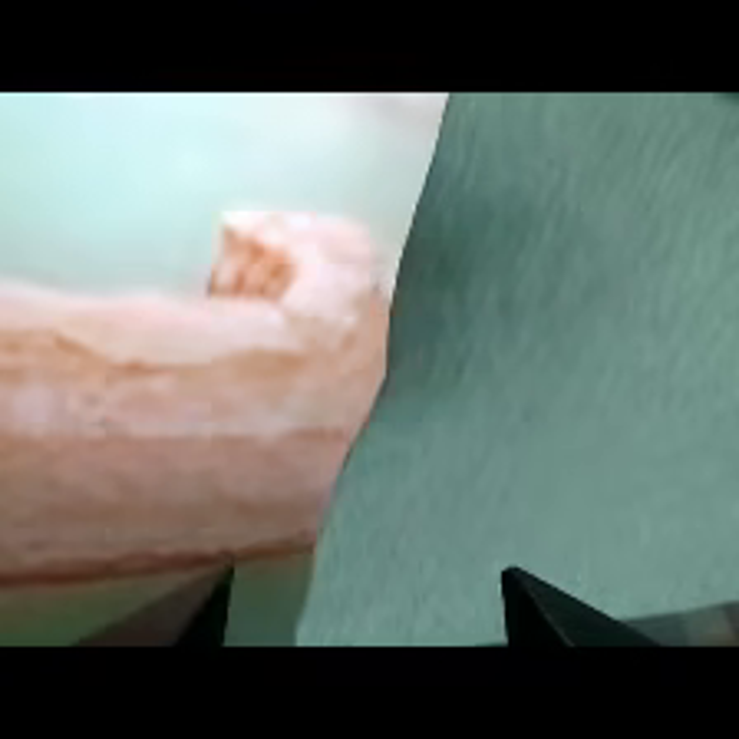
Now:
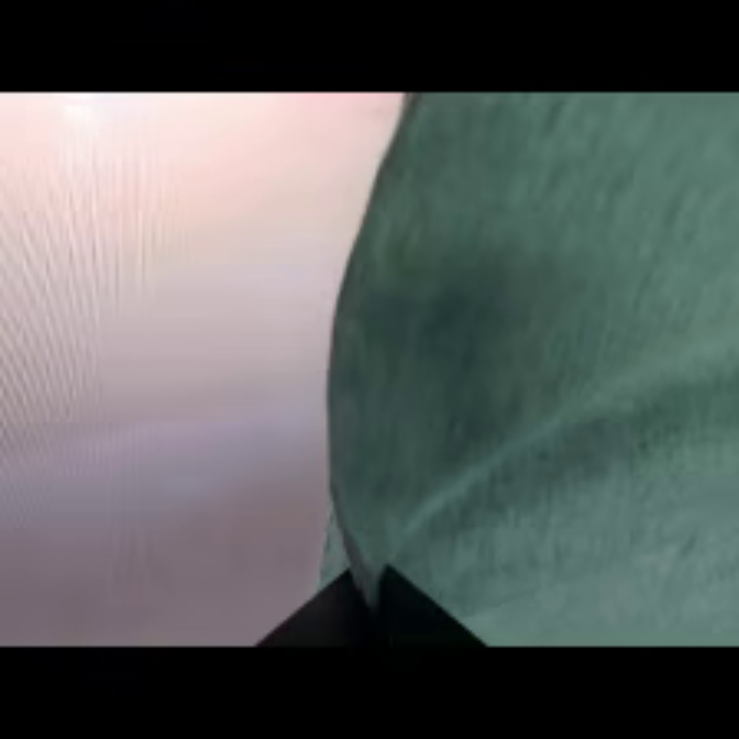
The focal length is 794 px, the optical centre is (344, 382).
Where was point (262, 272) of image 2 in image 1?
out of view
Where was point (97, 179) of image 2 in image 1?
out of view
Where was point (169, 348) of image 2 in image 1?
out of view
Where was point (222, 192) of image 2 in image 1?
out of view
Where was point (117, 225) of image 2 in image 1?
out of view
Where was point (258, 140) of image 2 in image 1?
out of view
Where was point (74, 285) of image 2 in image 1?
out of view
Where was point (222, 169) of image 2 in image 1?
out of view
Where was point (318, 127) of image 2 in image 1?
out of view
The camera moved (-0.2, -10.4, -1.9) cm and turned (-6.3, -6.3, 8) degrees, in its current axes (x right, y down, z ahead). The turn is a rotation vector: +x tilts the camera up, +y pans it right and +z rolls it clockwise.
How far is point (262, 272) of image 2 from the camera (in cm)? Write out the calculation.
In image 1: out of view, so can't triangulate
Depth by eye ≈ 18.7 cm
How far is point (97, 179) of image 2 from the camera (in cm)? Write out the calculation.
In image 1: out of view, so can't triangulate
Depth by eye ≈ 15.9 cm
